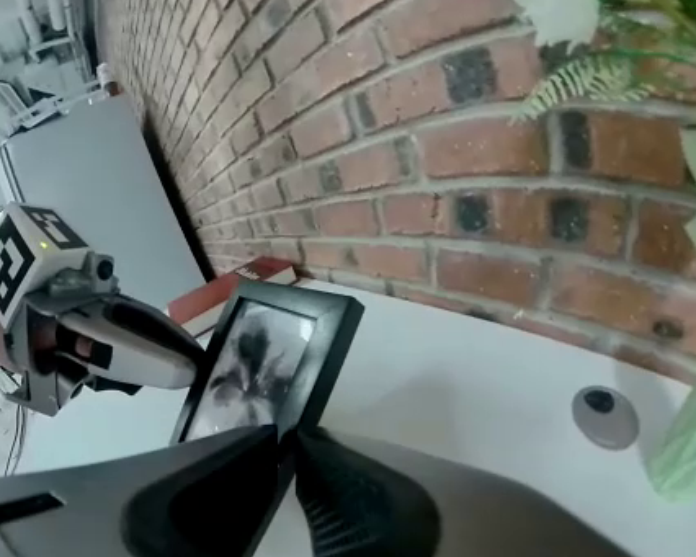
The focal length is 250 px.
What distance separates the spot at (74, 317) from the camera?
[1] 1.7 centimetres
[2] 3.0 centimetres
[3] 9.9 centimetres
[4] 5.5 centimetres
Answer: [3]
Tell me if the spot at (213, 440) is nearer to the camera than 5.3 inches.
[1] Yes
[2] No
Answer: [1]
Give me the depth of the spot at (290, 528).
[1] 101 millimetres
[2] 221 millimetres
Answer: [1]
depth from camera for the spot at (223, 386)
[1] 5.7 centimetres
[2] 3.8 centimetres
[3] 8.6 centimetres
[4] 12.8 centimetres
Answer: [4]
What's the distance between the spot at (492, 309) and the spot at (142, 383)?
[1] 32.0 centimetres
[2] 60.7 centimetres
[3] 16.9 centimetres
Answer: [1]
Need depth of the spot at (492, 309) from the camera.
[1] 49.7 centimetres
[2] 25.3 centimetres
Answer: [2]
